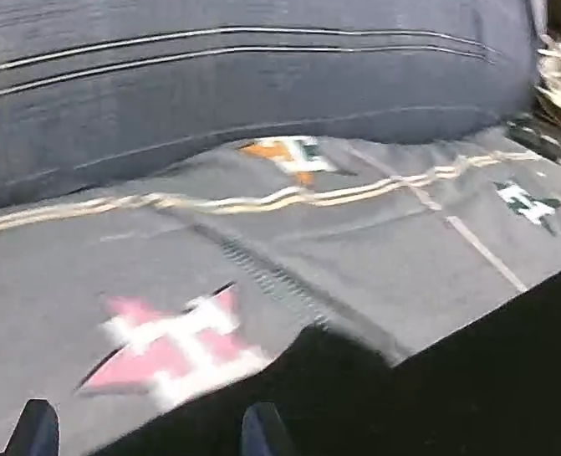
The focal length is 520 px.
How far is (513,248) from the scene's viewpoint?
41.5 centimetres

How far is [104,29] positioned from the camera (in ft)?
1.00

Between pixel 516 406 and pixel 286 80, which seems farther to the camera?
pixel 286 80

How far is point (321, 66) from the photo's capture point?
448mm

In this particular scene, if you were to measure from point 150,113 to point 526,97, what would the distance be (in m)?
0.65

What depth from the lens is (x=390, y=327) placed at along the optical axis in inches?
11.38

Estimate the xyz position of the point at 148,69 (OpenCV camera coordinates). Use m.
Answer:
(-0.087, -0.112, 0.340)

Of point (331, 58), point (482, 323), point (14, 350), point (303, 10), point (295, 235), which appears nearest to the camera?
point (14, 350)

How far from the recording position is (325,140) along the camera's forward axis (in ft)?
1.58

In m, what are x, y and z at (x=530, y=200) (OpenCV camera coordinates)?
(0.272, -0.037, 0.511)

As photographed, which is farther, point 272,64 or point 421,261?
point 272,64

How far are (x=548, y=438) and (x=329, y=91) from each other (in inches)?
13.47

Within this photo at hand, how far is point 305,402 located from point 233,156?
243 millimetres

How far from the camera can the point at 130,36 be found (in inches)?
12.66

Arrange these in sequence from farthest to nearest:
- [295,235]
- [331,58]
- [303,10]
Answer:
[331,58] → [303,10] → [295,235]

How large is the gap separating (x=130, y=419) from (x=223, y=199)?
0.620ft

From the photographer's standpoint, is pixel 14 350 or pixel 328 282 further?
pixel 328 282

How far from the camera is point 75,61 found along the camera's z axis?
0.30 meters

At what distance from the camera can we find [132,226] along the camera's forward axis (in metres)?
0.31

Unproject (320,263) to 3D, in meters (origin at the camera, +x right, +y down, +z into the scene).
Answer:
(0.025, 0.021, 0.320)

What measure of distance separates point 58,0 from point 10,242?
0.509 ft

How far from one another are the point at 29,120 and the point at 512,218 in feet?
1.36

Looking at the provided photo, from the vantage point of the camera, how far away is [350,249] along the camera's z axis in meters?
0.34
